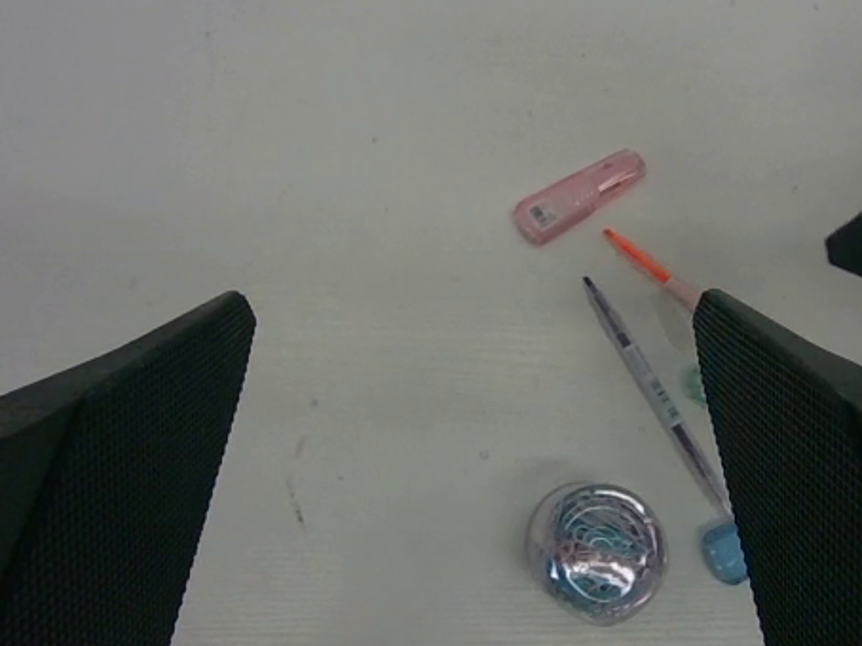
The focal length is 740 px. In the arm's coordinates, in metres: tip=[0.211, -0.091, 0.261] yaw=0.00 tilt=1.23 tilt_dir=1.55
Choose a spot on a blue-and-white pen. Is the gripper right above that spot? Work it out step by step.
Blue-and-white pen: pixel (635, 361)
Where the gripper would land: (450, 458)
Offset right in the image ~ 0.098 m
Offset up in the image ~ 0.051 m
Image right, in the arm's axes = (cos(yaw), sin(yaw)) = (cos(0.00), sin(0.00)) = (1.000, 0.000)
Image up, in the arm's axes = (-sin(yaw), cos(yaw)) = (0.000, 1.000)
Move = offset right * image right + offset up * image up = 0.098 * (1.000, 0.000) + 0.051 * (0.000, 1.000) = (0.098, 0.051) m
New position = tip + move = (0.211, -0.091) + (0.098, 0.051) = (0.309, -0.040) m
Distance to move = sqrt(0.098**2 + 0.051**2) = 0.110 m
Lined up (within 0.02 m)? 0.110 >= 0.02, so no
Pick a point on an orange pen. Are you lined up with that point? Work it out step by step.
Orange pen: pixel (665, 278)
Where the gripper would land: (450, 458)
Offset right in the image ~ 0.119 m
Offset up in the image ~ 0.099 m
Image right, in the arm's axes = (cos(yaw), sin(yaw)) = (cos(0.00), sin(0.00)) = (1.000, 0.000)
Image up, in the arm's axes = (-sin(yaw), cos(yaw)) = (0.000, 1.000)
Move = offset right * image right + offset up * image up = 0.119 * (1.000, 0.000) + 0.099 * (0.000, 1.000) = (0.119, 0.099) m
New position = tip + move = (0.211, -0.091) + (0.119, 0.099) = (0.330, 0.008) m
Distance to move = sqrt(0.119**2 + 0.099**2) = 0.155 m
Lined up (within 0.02 m)? 0.155 >= 0.02, so no
